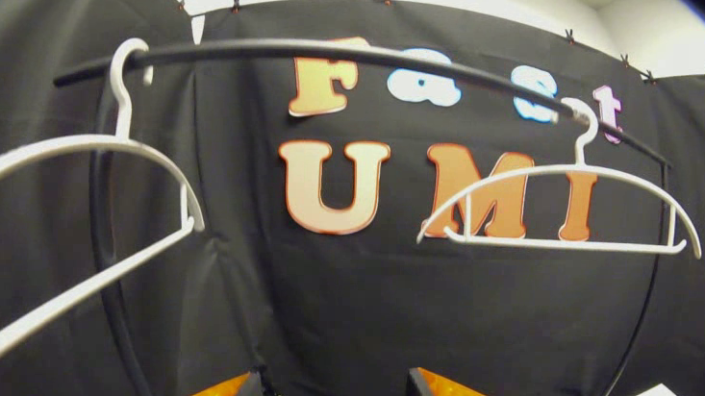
### Pixel (365, 230) is how far from the camera? A rough figure will do.
About 101 centimetres.

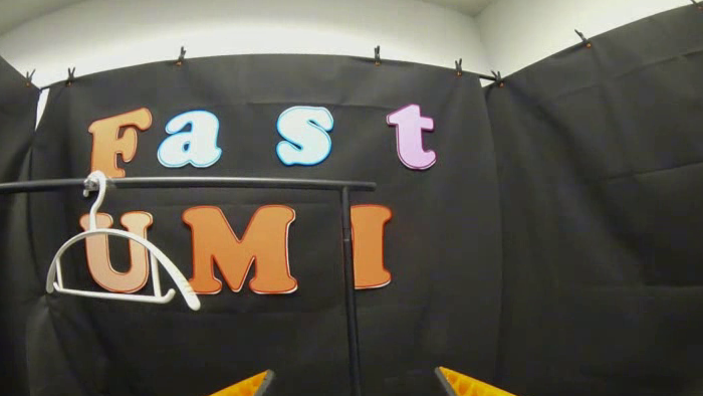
### Pixel (356, 193) is how far from the camera? A rough figure will do.
About 120 centimetres.

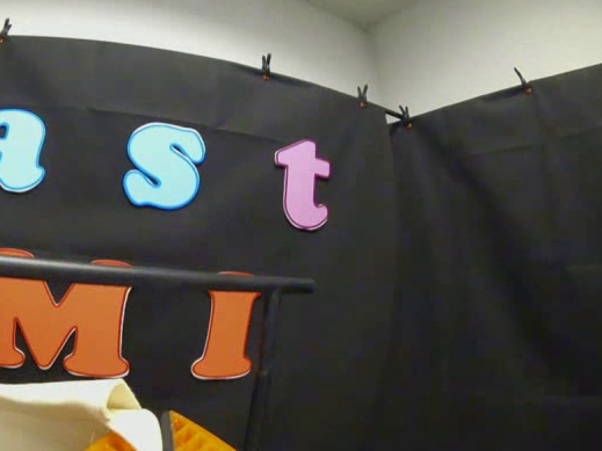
### Pixel (433, 295) is how far from the camera? A rough figure will do.
About 123 centimetres.

